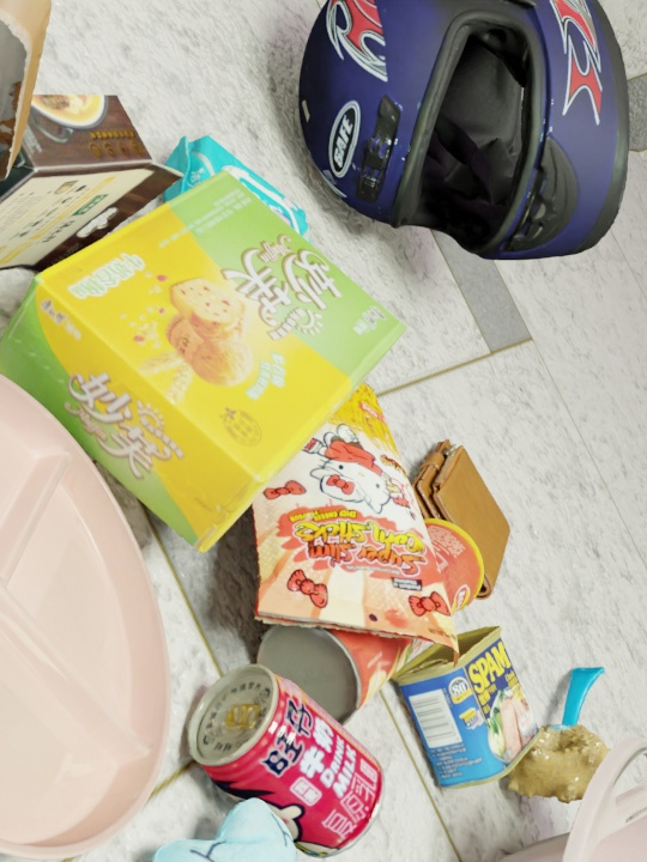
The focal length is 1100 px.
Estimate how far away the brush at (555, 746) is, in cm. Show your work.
Edges: (604, 668), (527, 797)
Actual size across the view ≈ 12.0 cm
Apparent size = √((604 - 527)² + (797 - 668)²) = 150 px
Depth = focal length · actual size / apparent size = 1100 · 12.0 / 150 = 88.0 cm
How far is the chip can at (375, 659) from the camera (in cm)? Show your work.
Edges: (296, 684), (466, 533)
Actual size across the view ≈ 14.7 cm
Apparent size = √((466 - 296)² + (684 - 533)²) = 227 px
Depth = focal length · actual size / apparent size = 1100 · 14.7 / 227 = 71.2 cm
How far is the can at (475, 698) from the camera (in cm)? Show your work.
Edges: (435, 646), (490, 781)
Actual size across the view ≈ 10.2 cm
Apparent size = √((490 - 435)² + (781 - 646)²) = 146 px
Depth = focal length · actual size / apparent size = 1100 · 10.2 / 146 = 76.8 cm
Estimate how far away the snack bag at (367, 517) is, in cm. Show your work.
Edges: (361, 385), (361, 632)
Actual size across the view ≈ 15.3 cm
Apparent size = 632 - 385 = 247 px
Depth = focal length · actual size / apparent size = 1100 · 15.3 / 247 = 68.1 cm
